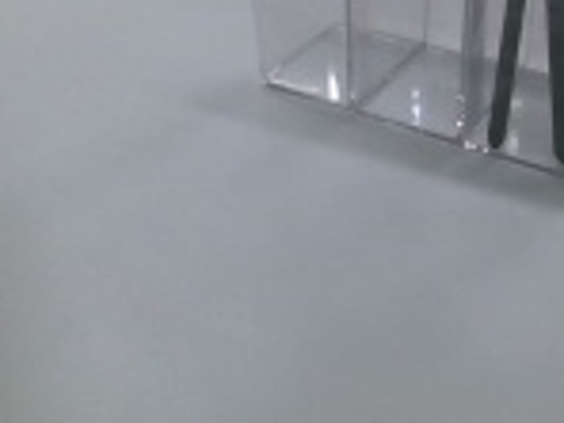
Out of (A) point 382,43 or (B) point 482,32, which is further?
(A) point 382,43

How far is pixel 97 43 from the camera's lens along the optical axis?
0.351 m

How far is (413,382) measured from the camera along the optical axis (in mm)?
203

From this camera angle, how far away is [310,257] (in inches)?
9.43

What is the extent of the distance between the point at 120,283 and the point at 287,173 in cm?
6.7

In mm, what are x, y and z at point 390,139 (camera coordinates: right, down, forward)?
(37, -25, 281)

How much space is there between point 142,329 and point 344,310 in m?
0.054

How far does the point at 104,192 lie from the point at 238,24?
0.119 meters

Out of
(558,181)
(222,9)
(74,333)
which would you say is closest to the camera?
(74,333)

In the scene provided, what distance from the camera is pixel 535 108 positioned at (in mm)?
248

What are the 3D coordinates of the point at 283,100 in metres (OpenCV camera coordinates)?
(0.001, -0.041, 0.304)

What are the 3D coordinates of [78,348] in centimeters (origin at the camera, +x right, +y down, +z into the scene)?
(-5.4, 3.6, 21.9)

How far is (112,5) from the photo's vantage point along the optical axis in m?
0.379

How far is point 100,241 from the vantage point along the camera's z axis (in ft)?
0.823

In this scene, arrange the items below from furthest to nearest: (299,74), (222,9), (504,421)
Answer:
(222,9) > (299,74) > (504,421)

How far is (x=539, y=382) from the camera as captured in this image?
0.656 ft

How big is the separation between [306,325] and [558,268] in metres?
0.071

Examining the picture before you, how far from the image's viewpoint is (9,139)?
298 mm

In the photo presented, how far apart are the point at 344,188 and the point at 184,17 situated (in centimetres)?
14.4

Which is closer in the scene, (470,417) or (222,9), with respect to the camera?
(470,417)

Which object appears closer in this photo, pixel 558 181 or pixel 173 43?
pixel 558 181

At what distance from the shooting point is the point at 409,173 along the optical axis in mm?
265
